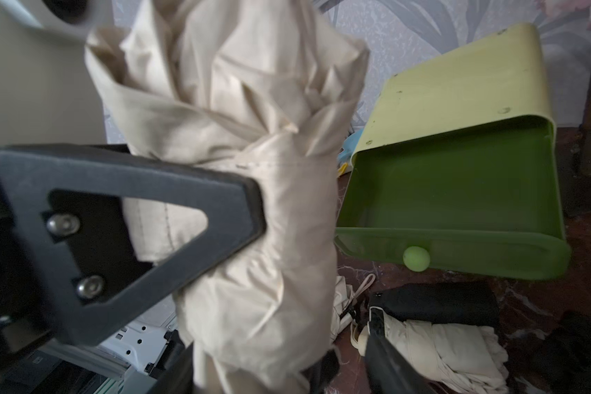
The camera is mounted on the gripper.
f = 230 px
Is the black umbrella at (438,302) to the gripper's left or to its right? From what I can see, right.
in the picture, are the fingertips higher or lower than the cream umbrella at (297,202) In the picture, the fingertips appear lower than the cream umbrella at (297,202).
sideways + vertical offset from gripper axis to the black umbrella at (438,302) You'd move 19.8 cm right and 15.2 cm down.
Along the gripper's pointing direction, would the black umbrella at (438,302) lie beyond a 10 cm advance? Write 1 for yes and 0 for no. 1
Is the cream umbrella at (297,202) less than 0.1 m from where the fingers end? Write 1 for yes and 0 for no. 1
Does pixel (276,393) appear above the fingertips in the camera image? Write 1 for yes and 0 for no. 0.
